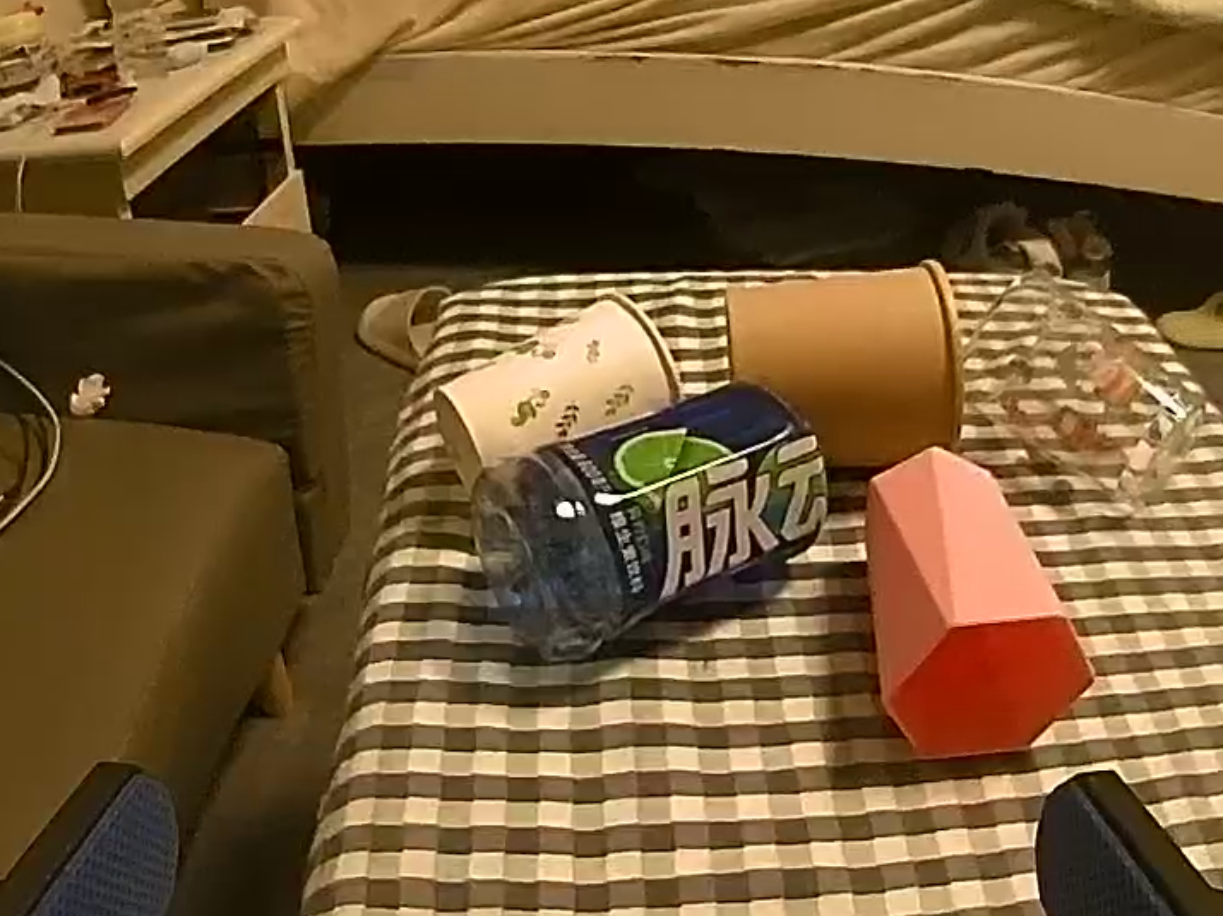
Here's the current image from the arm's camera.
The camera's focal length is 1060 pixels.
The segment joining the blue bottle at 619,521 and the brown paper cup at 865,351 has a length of 0.128m.
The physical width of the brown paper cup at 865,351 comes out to 0.080m.
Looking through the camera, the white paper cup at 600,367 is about 0.389m away.
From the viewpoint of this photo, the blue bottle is 0.323m away.
